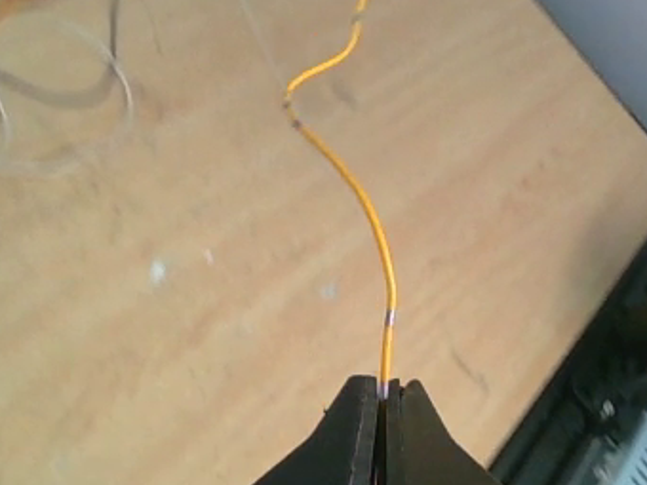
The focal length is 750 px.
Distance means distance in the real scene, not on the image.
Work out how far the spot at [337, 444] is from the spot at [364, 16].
roughly 59.8 cm
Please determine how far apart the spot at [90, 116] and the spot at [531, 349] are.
roughly 36.4 cm
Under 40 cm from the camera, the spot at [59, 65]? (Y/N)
N
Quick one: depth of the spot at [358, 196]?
roughly 56.7 cm
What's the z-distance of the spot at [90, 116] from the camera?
roughly 49.5 cm
